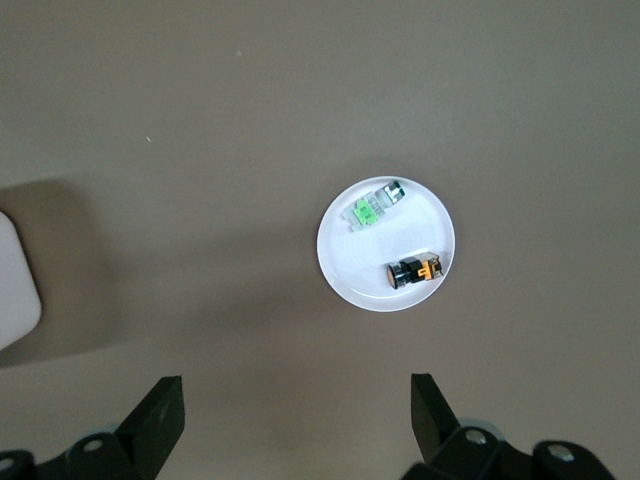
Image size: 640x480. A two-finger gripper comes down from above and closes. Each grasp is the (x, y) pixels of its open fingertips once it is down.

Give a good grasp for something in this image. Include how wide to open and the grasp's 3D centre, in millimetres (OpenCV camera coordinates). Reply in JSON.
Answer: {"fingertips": [[325, 288], [342, 276]], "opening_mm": 30, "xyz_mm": [17, 57, 546]}

